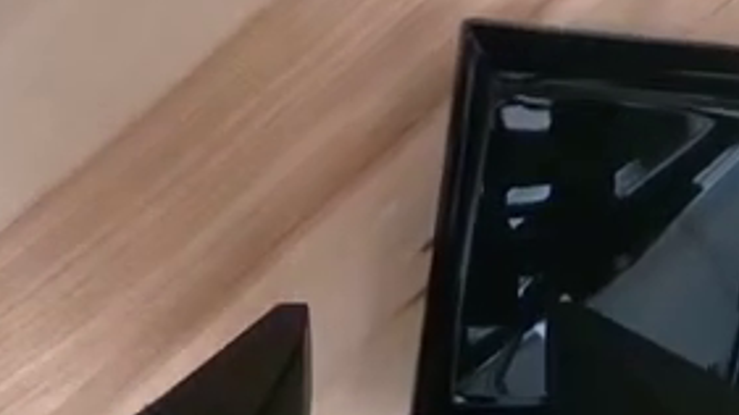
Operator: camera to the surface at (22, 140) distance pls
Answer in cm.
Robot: 10.1
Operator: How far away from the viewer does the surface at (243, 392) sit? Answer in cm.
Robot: 7.8
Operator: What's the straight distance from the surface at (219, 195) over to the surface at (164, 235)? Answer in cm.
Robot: 0.9
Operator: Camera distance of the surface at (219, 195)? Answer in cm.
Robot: 10.8
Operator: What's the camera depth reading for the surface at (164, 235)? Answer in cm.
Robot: 10.8
